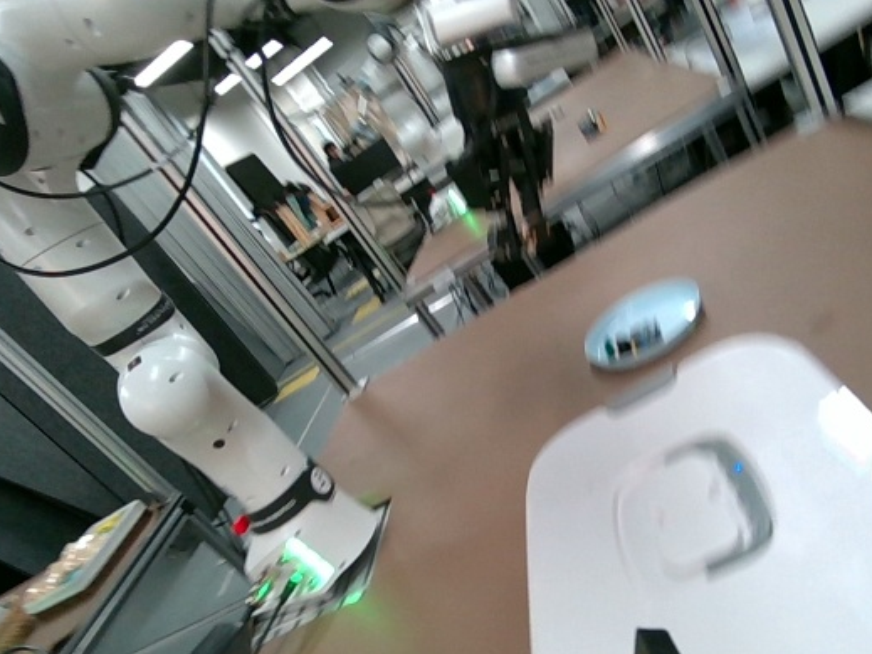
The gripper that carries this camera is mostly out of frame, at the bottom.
Question: How far am I from the box at 775,587, measured at the fingertips? Answer in m. Round it. Just the number.
Answer: 0.23

